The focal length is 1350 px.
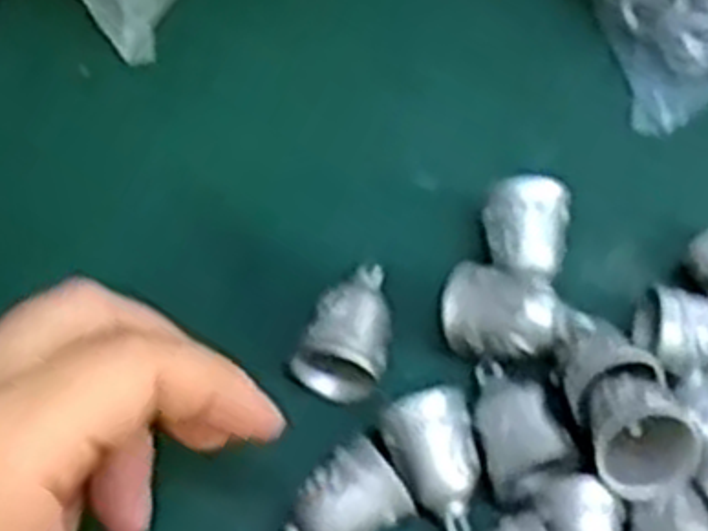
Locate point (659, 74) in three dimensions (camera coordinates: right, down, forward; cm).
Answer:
(9.4, -5.9, 41.8)

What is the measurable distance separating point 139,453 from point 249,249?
94mm

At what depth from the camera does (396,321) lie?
1.212 ft

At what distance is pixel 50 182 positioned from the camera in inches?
15.59

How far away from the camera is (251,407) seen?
30.5 cm

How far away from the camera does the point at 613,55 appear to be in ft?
1.380

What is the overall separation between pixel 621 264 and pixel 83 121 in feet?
0.544

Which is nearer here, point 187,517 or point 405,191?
point 187,517

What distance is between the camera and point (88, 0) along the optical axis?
420mm

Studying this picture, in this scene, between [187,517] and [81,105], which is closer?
[187,517]

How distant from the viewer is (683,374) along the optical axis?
0.357 m

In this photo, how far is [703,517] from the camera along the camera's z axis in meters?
0.338

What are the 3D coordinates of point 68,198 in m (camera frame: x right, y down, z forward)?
(-0.084, -0.020, 0.394)

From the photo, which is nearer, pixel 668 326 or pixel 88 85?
pixel 668 326

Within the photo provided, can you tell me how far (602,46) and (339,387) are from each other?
5.59 inches

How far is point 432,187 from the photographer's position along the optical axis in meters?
0.402

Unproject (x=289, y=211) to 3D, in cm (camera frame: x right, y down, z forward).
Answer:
(-1.9, -1.6, 39.7)

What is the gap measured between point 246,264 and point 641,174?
0.395 feet

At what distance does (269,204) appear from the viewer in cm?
39.9

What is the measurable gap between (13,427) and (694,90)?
0.246 m

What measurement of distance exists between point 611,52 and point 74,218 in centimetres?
17.3
